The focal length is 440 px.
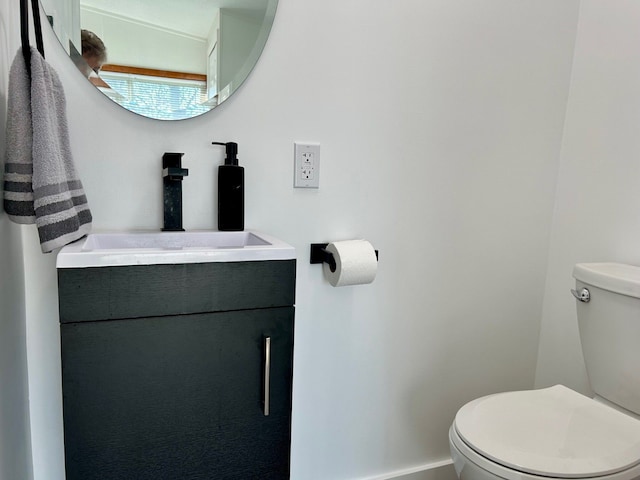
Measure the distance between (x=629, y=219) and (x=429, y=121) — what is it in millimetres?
697

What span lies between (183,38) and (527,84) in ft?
3.69

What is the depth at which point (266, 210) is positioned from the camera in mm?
1266

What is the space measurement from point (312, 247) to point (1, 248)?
756mm

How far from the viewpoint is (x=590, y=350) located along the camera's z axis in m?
1.29

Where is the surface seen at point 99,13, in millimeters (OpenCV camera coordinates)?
(-537, -552, 1077)

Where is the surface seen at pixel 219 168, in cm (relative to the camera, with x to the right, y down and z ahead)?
(-27, -19, 117)

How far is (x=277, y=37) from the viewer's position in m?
1.21

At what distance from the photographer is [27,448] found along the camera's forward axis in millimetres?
1093

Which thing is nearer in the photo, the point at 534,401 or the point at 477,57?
the point at 534,401

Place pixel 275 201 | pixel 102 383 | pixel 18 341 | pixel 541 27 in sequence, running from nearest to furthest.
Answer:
1. pixel 102 383
2. pixel 18 341
3. pixel 275 201
4. pixel 541 27

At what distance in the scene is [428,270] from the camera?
4.87 ft

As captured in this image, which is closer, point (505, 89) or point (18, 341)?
point (18, 341)

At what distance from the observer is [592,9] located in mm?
1496

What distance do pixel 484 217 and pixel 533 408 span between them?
25.2 inches

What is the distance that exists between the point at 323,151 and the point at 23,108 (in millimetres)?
737

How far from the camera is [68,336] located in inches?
30.9

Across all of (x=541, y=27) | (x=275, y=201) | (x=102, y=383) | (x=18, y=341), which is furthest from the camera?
(x=541, y=27)

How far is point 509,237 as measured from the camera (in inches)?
62.2

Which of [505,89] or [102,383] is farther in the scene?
[505,89]

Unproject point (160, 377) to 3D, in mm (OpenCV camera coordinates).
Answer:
(-308, 265, 853)

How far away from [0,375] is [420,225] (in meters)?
1.16

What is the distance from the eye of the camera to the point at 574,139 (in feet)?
5.09
